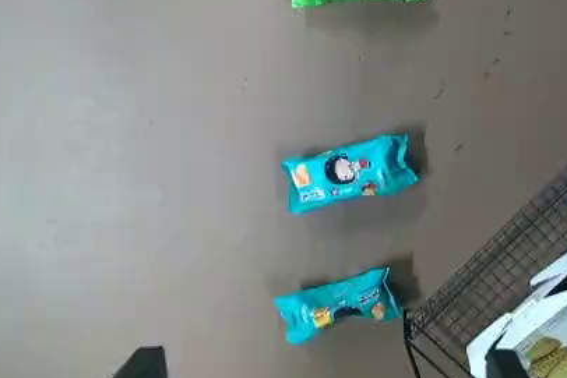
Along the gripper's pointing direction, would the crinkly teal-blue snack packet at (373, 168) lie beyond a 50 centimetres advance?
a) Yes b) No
b) No
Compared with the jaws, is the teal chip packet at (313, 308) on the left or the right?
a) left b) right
a) left
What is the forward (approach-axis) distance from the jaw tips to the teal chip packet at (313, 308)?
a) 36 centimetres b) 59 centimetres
a) 36 centimetres
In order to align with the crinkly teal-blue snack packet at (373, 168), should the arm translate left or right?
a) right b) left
a) right
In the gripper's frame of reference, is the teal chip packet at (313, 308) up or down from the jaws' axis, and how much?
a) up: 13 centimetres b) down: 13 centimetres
b) down: 13 centimetres
